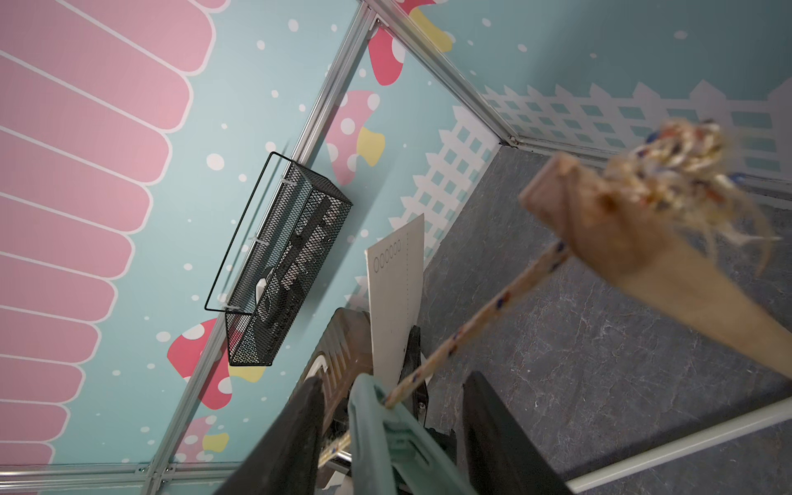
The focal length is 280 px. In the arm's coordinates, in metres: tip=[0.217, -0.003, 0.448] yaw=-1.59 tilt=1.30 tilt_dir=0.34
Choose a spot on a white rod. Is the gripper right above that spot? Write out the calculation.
White rod: pixel (686, 444)
Going straight down, the gripper lands at: (699, 453)
Offset right in the image ≈ -0.006 m
Offset up in the image ≈ 0.008 m
Image right, in the arm's axes = (cos(yaw), sin(yaw)) = (cos(-1.59), sin(-1.59)) = (-0.019, -1.000)
Image up, in the arm's axes = (-sin(yaw), cos(yaw)) = (1.000, -0.019)
Move = offset right * image right + offset up * image up = -0.006 * (-0.019, -1.000) + 0.008 * (1.000, -0.019) = (0.008, 0.006) m
Goal = tip + move = (0.217, -0.003) + (0.008, 0.006) = (0.225, 0.003) m
Length of the move = sqrt(0.008^2 + 0.006^2) = 0.010 m
Lined up (within 0.02 m)? 0.010 < 0.02, so yes
